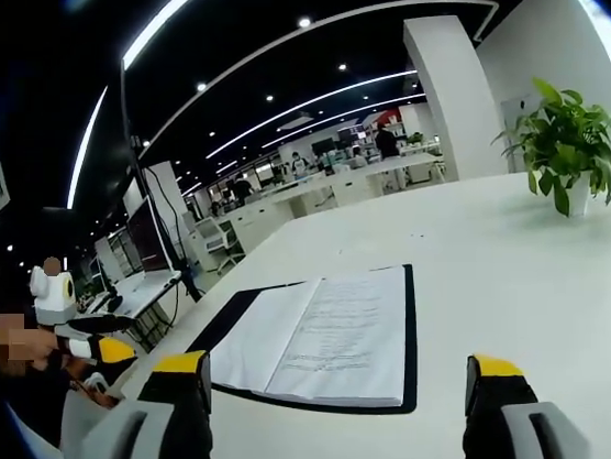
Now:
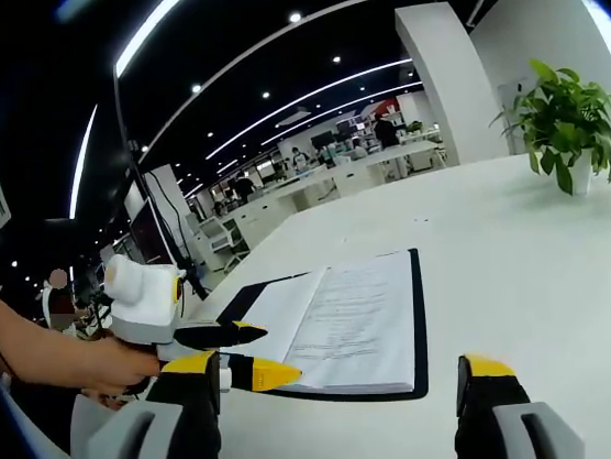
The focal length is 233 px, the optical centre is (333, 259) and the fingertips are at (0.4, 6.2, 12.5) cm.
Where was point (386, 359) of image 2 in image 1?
[377, 374]
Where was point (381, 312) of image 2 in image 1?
[374, 326]
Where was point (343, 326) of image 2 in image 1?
[335, 338]
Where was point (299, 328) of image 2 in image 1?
[291, 339]
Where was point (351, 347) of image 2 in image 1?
[342, 360]
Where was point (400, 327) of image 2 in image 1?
[392, 343]
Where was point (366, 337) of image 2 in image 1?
[358, 351]
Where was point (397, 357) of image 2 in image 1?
[387, 372]
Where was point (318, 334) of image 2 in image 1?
[310, 345]
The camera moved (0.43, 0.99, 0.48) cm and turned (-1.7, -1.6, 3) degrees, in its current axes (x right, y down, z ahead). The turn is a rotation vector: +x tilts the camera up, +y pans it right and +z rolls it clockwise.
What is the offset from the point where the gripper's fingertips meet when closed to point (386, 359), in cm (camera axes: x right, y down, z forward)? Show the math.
Match in image 1: (377, 374)
Lens distortion: too large to triangulate
Depth by eye ~ 24.6 cm
Right of the camera ~ 6.1 cm
Down from the camera ~ 11.6 cm
From the fingertips = (right, down, depth) - fingertips = (6.1, 11.6, 24.6) - (0.4, 6.2, 12.5) = (5.7, 5.4, 12.1) cm
Is that point where the fingertips would close? no
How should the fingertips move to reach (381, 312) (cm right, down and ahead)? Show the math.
Match in image 1: (374, 326)
Lens distortion: small
With the camera's turn undone = (374, 326) rotated by (1.7, 1.6, -3) degrees = (384, 317)
Shift in y = 317 - 312 = 5 px, too small to triangulate
Depth by eye ~ 32.7 cm
Right of the camera ~ 7.0 cm
Down from the camera ~ 7.7 cm
From the fingertips = (right, down, depth) - fingertips = (7.0, 7.7, 32.7) - (0.4, 6.2, 12.5) = (6.6, 1.5, 20.2) cm
Is that point where the fingertips would close? no
